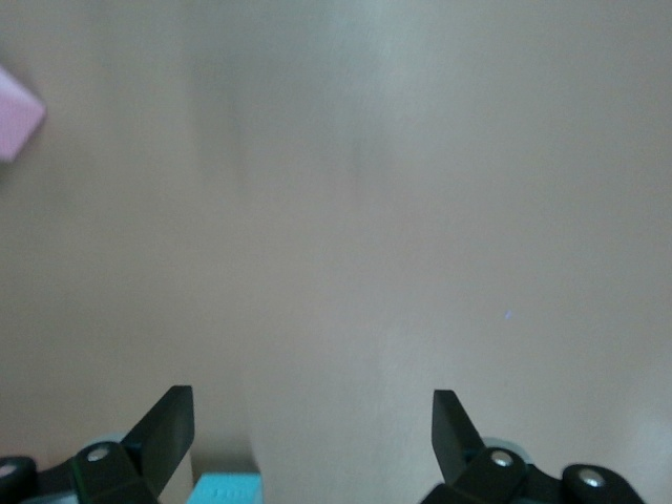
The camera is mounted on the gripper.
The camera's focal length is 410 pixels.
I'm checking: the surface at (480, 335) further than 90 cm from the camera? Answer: No.
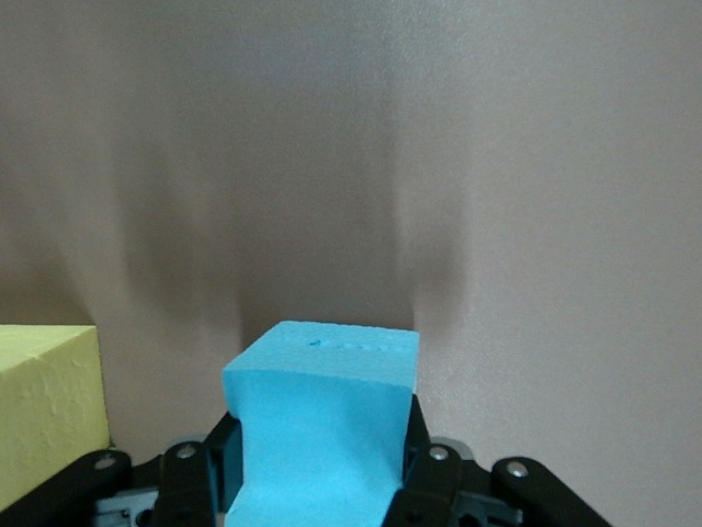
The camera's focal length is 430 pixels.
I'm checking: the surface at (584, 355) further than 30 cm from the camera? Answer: No.
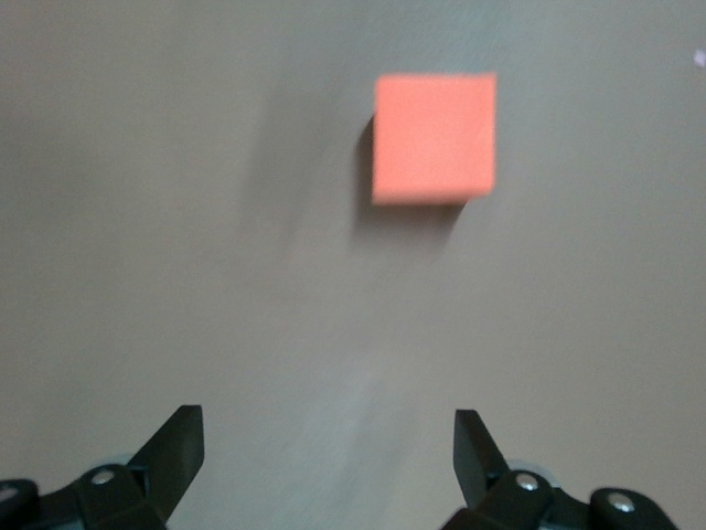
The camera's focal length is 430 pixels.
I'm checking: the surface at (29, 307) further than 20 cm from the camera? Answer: Yes.
